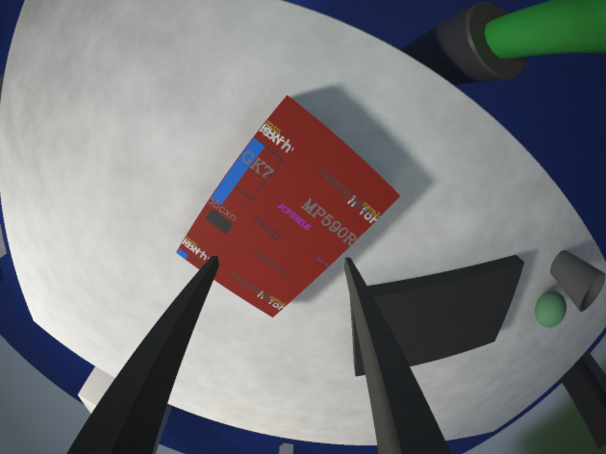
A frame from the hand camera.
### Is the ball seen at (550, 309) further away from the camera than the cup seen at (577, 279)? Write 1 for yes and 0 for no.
1

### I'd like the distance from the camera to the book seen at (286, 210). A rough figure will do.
Approx. 9 inches

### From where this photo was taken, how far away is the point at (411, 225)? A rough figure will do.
Approx. 11 inches

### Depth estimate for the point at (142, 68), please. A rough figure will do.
Approx. 8 inches

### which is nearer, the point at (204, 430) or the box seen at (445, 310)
The box seen at (445, 310)

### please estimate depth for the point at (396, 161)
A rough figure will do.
Approx. 9 inches

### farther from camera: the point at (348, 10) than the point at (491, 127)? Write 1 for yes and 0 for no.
1

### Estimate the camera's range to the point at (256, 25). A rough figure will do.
Approx. 7 inches

